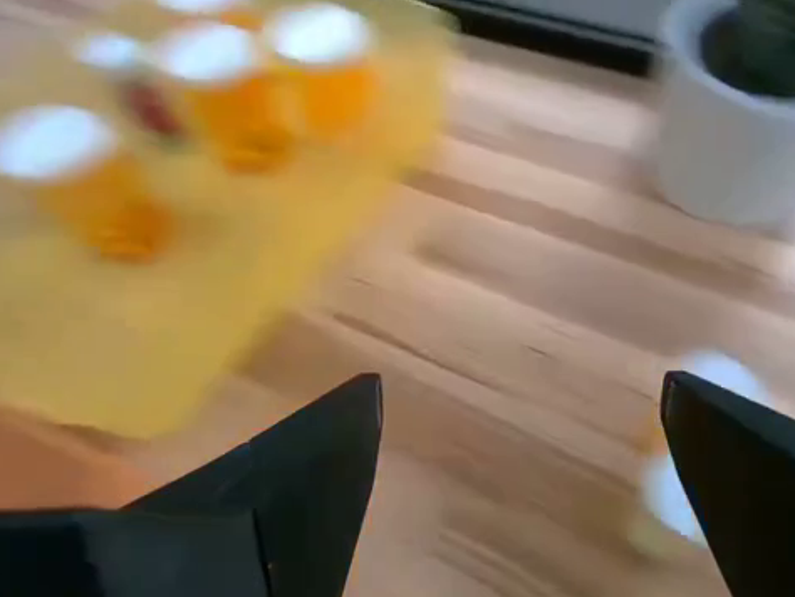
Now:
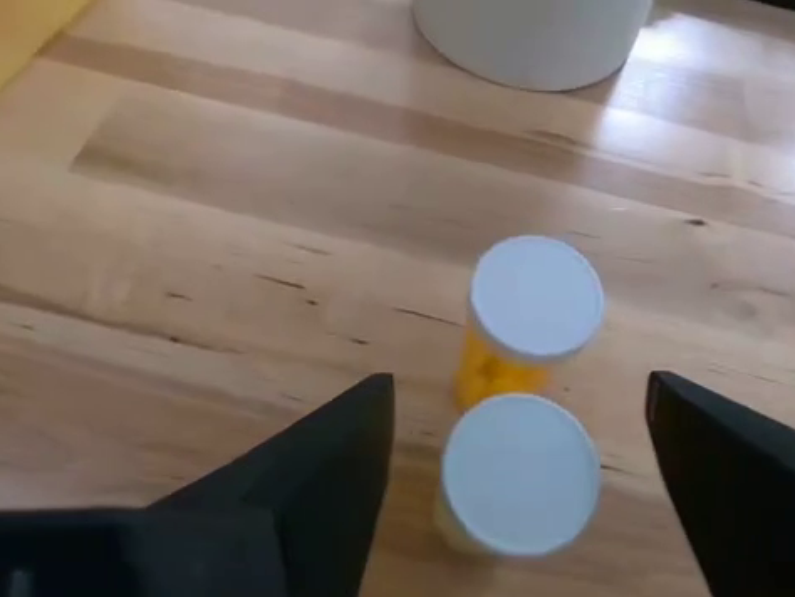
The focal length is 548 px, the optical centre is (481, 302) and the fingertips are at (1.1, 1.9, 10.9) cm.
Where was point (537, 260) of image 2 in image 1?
[712, 359]
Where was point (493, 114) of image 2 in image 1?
[694, 243]
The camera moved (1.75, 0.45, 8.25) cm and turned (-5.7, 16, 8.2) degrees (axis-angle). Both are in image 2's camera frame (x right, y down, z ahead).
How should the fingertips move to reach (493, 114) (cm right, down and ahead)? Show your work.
Same point in image 1: (694, 243)
Lens distortion: small
Without the rotation = (694, 243) rotated by (5.7, -16, -8.2) degrees = (520, 174)
Parallax in y = 174 - 114 = 60 px
Pixels from centre = 174 - 302 = -128 px
Depth = (focal length × move down - pixels from centre × move ahead) / parallax = (548 × 0.45 - (-128) × 8.25) / 60 = (246.6 - (-1056)) / 60 = 1302.6 / 60 = 21.7 cm
Right of the camera = (x - centre x) × depth / focal length = (493 - 481) × 21.7 / 548 = 0.5 cm
Down from the camera = (y - centre y) × depth / focal length = (114 - 302) × 21.7 / 548 = -7.4 cm
Offset = (right, down, depth) - fingertips = (0.5, -7.4, 21.7) - (1.1, 1.9, 10.9) = (-0.6, -9.3, 10.8) cm
Is that point where the fingertips would close? no
